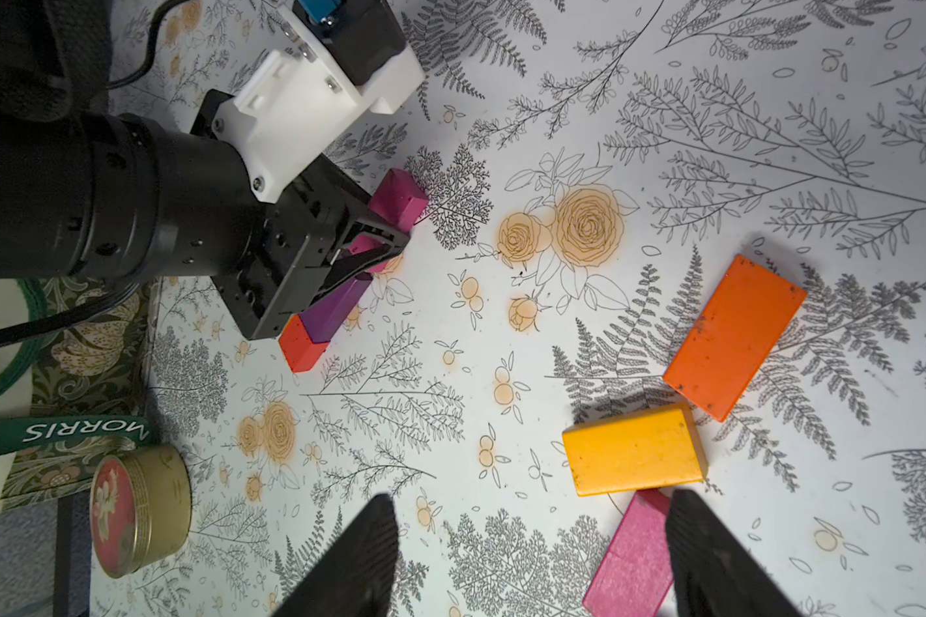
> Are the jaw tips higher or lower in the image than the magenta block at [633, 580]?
higher
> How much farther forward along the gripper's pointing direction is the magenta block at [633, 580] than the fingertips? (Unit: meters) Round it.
0.05
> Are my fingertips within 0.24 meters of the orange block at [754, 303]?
yes
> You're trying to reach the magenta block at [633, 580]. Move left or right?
right
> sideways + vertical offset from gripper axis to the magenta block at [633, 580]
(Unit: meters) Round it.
right by 0.05 and down by 0.12
